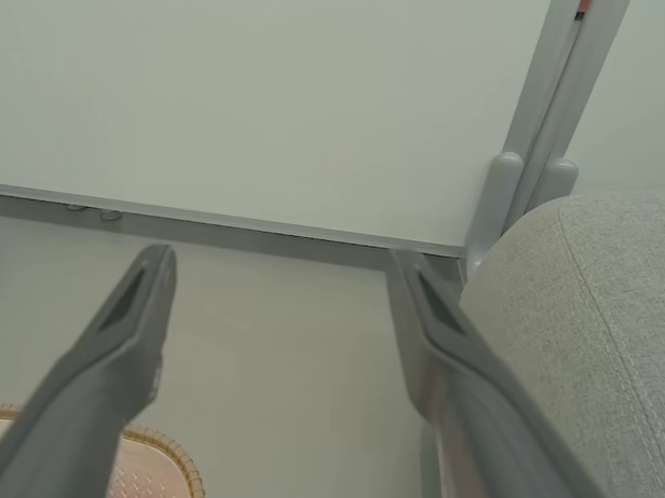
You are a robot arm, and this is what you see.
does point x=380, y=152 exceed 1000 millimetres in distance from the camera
Nope.

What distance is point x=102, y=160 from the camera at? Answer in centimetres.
74.0 centimetres, roughly.

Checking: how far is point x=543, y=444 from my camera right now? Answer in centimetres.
7.1 centimetres from the camera.

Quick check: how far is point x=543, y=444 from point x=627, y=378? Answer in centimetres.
About 26.3 centimetres, straight-line.

